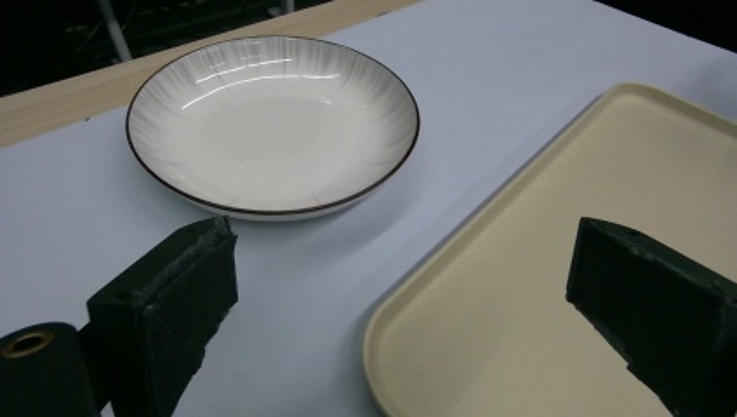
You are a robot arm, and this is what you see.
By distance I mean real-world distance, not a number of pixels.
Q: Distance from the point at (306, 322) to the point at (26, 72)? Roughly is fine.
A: ~1669 mm
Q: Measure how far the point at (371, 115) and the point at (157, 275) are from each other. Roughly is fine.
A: ~238 mm
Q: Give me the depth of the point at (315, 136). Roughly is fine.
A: ~276 mm
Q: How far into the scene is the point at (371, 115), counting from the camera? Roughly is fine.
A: ~284 mm
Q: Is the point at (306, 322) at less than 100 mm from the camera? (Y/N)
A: N
